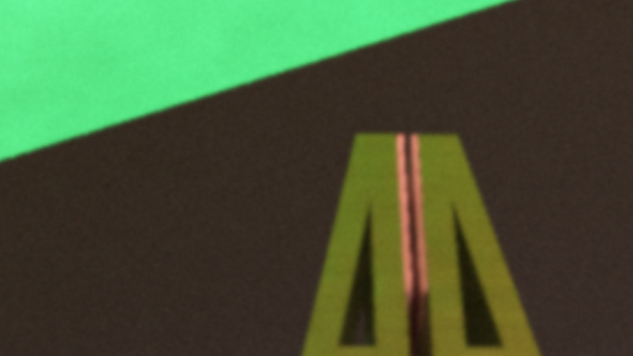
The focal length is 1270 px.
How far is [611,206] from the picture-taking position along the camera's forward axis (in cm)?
73.3

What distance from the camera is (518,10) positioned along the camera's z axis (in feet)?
2.849

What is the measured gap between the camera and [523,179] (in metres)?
0.768

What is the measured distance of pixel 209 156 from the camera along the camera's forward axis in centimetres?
87.8

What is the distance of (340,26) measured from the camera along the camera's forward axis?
0.519m

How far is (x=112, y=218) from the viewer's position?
870 millimetres

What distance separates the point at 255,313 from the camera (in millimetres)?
771

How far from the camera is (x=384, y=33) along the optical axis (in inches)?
20.61
